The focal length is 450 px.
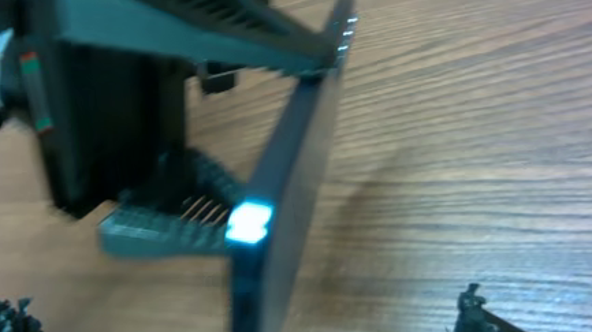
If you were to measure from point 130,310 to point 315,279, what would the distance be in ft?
0.464

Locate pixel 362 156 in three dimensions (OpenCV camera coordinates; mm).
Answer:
(47, -7, 326)

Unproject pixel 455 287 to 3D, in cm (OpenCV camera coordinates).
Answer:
(8.8, 6.8, 25.9)

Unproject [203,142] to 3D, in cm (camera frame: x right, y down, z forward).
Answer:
(-8.3, -2.0, 38.7)

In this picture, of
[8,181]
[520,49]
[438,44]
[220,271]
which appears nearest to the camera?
[220,271]

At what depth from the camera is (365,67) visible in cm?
37.3

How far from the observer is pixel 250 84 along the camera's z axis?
1.340 ft

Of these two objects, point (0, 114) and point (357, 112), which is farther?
point (357, 112)

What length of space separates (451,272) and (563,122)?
0.120 m

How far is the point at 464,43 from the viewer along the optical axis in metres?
0.354

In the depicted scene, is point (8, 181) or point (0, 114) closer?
point (0, 114)

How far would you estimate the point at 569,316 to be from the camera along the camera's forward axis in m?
0.237

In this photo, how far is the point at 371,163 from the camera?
0.321 meters

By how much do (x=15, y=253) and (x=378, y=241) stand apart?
332 millimetres

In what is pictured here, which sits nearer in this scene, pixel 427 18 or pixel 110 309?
pixel 110 309

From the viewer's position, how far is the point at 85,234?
37.2 cm

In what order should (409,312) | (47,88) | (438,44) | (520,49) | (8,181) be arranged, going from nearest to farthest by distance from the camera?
(47,88) < (409,312) < (520,49) < (438,44) < (8,181)

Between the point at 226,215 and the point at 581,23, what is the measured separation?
28.9cm

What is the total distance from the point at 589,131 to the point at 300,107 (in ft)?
0.790

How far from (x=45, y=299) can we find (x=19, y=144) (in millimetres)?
227

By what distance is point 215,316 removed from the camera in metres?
0.293

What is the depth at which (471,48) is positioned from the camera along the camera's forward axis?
34.8cm

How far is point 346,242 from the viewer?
29.4 cm
